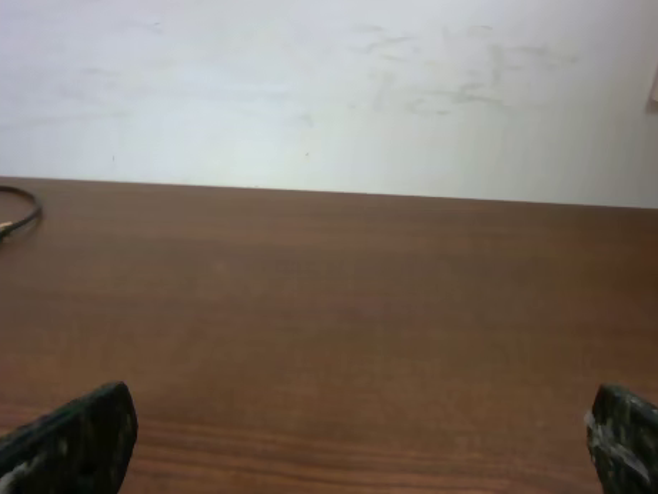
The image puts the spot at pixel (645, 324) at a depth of 0.384 m.
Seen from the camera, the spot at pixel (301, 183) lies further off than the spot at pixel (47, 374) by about 0.288 m.
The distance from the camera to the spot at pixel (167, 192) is 0.632 m.
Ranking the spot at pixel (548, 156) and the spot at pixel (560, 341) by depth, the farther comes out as the spot at pixel (548, 156).
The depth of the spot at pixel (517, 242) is 0.514 m.
